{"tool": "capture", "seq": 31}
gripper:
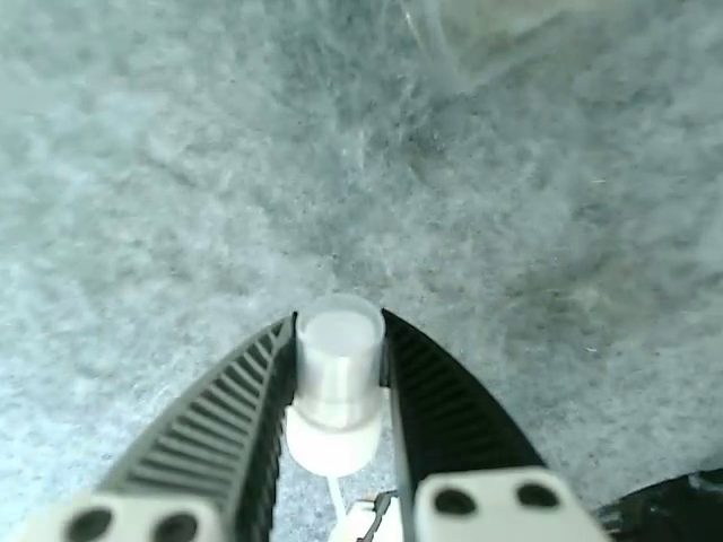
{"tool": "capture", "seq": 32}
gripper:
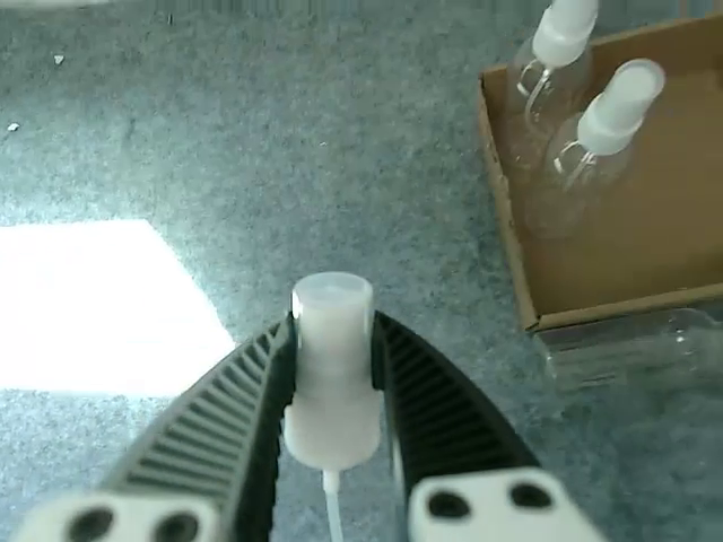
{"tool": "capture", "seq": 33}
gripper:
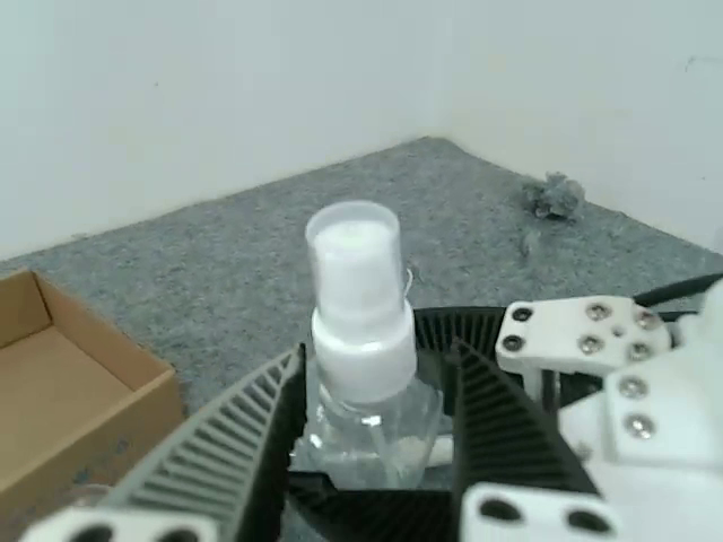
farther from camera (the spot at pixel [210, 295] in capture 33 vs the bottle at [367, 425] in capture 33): the spot at pixel [210, 295] in capture 33
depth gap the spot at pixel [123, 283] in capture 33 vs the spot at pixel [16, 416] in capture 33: 13 cm
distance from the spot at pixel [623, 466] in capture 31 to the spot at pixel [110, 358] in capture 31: 23 cm
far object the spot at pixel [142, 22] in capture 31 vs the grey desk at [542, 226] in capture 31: the grey desk at [542, 226] in capture 31
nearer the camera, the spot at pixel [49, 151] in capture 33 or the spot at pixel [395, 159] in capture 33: the spot at pixel [49, 151] in capture 33
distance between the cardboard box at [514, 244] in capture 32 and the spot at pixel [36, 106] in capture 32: 43 cm
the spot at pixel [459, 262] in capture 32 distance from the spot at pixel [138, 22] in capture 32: 36 cm
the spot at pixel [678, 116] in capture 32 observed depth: 34 cm
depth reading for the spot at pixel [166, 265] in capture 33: 47 cm
